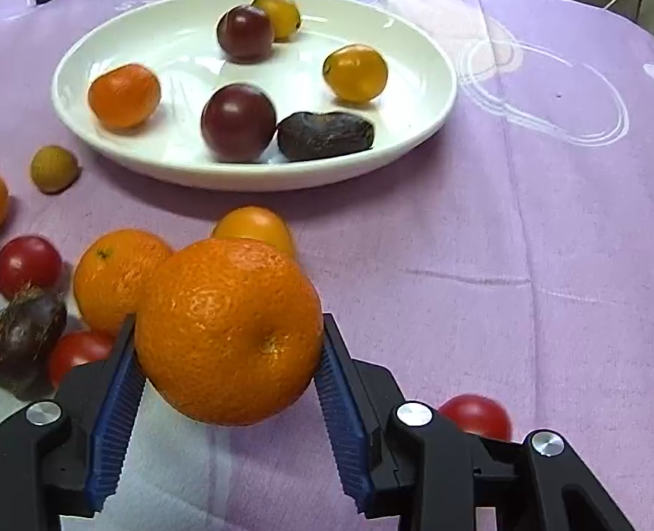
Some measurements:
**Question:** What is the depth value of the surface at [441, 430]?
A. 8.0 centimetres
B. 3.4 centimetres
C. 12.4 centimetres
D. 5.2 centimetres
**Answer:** A.

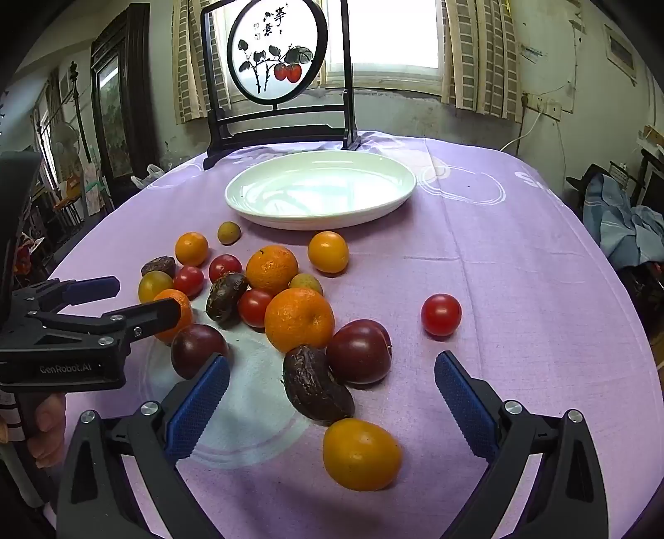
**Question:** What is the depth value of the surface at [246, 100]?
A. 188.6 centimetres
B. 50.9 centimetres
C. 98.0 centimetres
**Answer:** C.

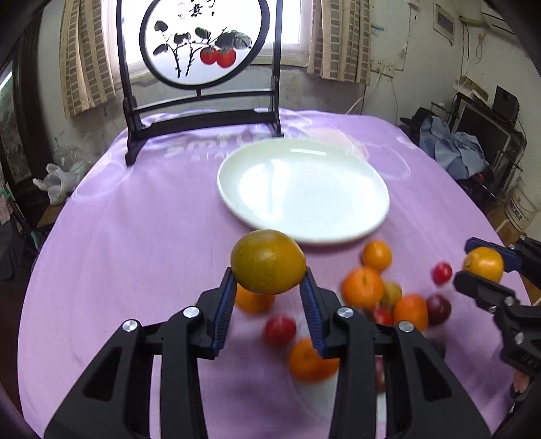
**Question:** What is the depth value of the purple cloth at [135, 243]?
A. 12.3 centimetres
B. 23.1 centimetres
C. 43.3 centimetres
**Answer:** B.

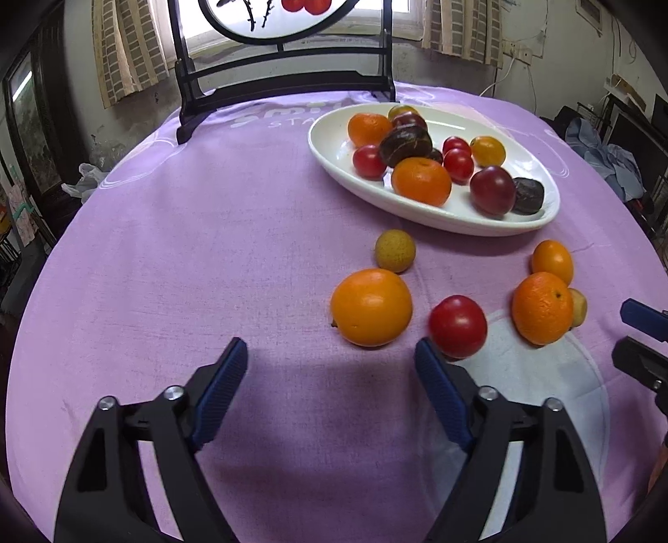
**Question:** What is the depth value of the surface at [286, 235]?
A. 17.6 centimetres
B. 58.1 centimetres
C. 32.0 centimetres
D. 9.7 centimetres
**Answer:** A.

